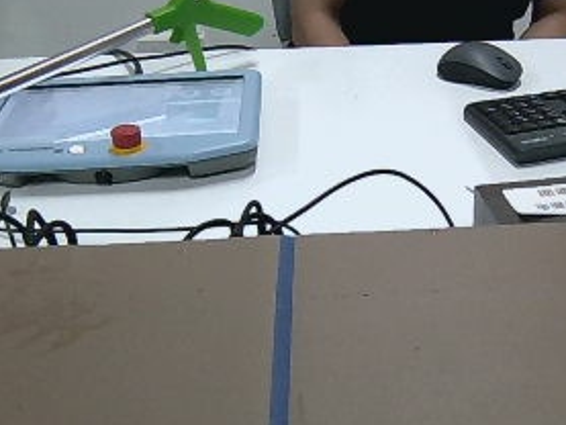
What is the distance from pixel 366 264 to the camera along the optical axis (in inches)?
23.57

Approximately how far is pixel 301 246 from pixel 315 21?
0.934 metres

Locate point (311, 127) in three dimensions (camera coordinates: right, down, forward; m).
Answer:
(0.032, -0.093, 1.055)

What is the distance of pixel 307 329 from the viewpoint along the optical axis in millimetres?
543

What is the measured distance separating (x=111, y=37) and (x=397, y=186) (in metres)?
0.394

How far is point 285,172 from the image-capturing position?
0.960 meters

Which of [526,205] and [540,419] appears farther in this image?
[526,205]

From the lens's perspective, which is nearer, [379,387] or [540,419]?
[540,419]

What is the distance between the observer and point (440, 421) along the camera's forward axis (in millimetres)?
464

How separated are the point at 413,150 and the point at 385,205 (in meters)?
0.125

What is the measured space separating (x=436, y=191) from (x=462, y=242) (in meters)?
0.295

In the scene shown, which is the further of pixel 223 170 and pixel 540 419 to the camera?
pixel 223 170

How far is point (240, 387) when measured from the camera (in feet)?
1.644

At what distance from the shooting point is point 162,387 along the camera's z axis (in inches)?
19.93

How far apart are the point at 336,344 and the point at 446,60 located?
2.337 ft

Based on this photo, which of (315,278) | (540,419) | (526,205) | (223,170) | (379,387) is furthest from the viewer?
(223,170)

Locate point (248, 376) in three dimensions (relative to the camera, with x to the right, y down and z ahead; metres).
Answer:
(-0.019, 0.089, 0.509)

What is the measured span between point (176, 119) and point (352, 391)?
57.8 cm

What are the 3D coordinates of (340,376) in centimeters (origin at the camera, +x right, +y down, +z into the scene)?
(3.0, 8.8, 50.3)

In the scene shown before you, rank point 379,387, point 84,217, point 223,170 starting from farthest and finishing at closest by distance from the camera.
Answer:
1. point 223,170
2. point 84,217
3. point 379,387

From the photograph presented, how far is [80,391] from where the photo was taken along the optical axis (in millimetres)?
508

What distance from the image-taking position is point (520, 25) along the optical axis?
155.3 centimetres

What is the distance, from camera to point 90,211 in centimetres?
90.7
